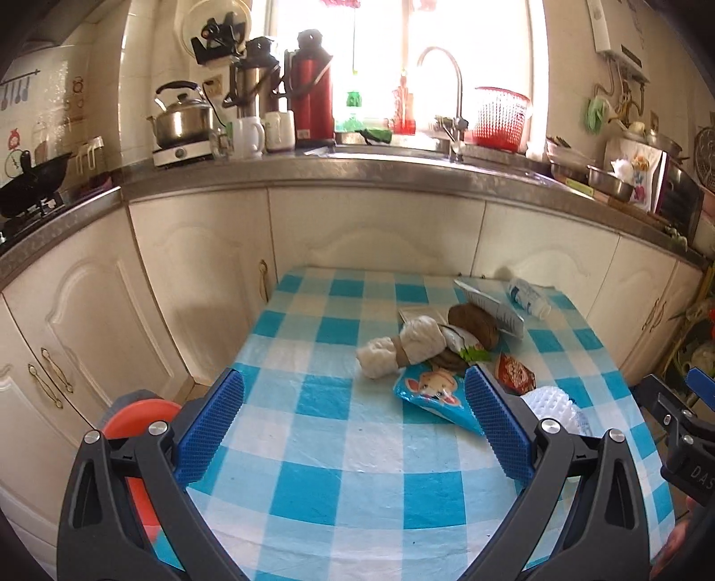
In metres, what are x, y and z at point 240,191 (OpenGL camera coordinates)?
(-0.218, 0.194, -0.471)

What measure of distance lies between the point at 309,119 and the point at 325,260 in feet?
1.58

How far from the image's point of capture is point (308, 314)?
16.10 inches

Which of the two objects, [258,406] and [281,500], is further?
[258,406]

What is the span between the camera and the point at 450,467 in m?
0.21

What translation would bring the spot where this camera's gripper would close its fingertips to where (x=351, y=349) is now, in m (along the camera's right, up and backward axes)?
(-0.002, -0.039, -0.217)

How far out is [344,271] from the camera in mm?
523

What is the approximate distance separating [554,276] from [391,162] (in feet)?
1.44

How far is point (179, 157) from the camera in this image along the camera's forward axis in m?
0.60

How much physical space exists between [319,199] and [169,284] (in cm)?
47.9

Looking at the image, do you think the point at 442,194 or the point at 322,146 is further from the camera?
the point at 322,146

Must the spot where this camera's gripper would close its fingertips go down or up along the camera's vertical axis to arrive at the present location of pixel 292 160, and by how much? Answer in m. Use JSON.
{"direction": "up", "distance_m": 0.255}

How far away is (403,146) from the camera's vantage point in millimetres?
841

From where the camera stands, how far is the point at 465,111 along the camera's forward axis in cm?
75.7

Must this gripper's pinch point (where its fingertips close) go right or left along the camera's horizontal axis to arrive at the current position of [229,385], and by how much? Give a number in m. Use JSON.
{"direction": "left", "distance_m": 0.050}

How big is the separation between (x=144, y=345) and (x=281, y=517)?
0.70 metres

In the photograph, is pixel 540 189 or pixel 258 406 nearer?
pixel 258 406

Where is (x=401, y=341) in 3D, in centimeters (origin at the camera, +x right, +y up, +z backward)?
(5.3, -5.5, -29.9)

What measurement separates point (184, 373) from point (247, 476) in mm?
807

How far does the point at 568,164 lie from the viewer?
0.63 meters

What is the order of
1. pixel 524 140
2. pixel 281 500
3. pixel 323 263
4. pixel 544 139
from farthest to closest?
1. pixel 524 140
2. pixel 544 139
3. pixel 323 263
4. pixel 281 500

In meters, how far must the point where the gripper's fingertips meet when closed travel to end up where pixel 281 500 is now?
0.16

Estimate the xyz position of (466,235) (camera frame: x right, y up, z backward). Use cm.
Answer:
(21.3, 10.8, -47.9)

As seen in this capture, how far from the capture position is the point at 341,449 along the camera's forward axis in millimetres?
229

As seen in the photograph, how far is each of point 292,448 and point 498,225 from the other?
1.609 ft

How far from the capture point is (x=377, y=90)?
812 mm

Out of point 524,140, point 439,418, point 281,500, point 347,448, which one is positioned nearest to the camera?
point 281,500
